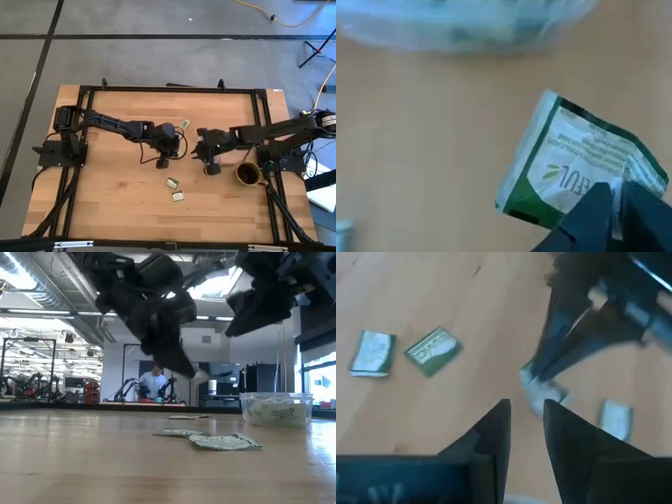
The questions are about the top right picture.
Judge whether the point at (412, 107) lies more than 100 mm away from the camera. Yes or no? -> Yes
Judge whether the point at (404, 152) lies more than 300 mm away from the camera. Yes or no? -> No
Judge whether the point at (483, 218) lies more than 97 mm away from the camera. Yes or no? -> Yes
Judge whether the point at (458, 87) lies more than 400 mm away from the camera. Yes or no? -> No
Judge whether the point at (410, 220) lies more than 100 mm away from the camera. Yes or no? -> Yes
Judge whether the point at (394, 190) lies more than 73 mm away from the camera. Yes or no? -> Yes
